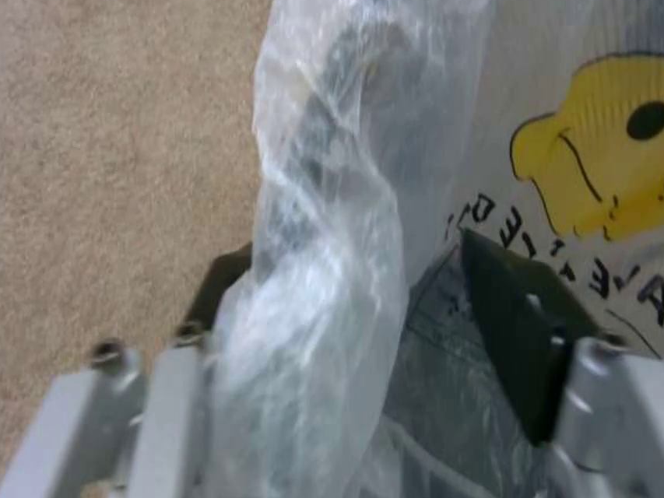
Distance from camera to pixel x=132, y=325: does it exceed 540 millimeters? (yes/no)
no
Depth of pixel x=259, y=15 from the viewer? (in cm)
The depth is 39.4 centimeters.
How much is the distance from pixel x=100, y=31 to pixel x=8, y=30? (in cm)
8.7 centimeters
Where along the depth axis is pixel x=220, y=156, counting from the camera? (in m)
0.353 meters.
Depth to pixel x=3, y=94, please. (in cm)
36.4 centimeters.
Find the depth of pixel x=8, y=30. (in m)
Roughly 0.382 meters from the viewpoint.
